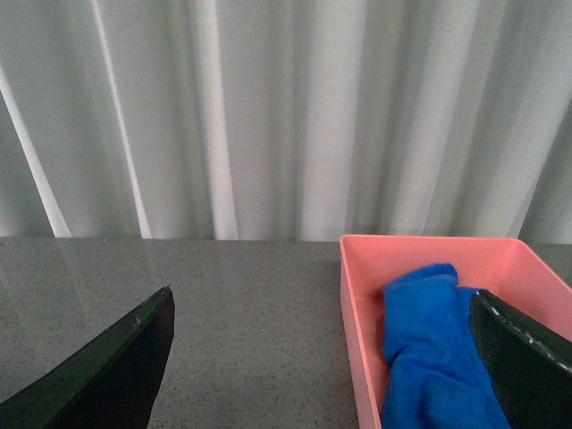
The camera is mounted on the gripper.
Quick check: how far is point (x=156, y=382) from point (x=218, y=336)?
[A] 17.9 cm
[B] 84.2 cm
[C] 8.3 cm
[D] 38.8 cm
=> D
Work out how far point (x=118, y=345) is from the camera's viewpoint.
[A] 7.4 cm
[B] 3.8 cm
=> A
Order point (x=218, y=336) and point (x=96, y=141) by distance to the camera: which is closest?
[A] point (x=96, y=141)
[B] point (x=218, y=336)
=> B
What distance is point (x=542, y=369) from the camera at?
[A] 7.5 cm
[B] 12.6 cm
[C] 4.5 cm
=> A
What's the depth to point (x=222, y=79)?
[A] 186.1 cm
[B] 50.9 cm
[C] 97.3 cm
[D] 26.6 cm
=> B
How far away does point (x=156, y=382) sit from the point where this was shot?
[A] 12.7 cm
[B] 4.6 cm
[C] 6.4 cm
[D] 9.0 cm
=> D
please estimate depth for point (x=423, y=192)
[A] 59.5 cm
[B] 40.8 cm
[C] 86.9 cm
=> A
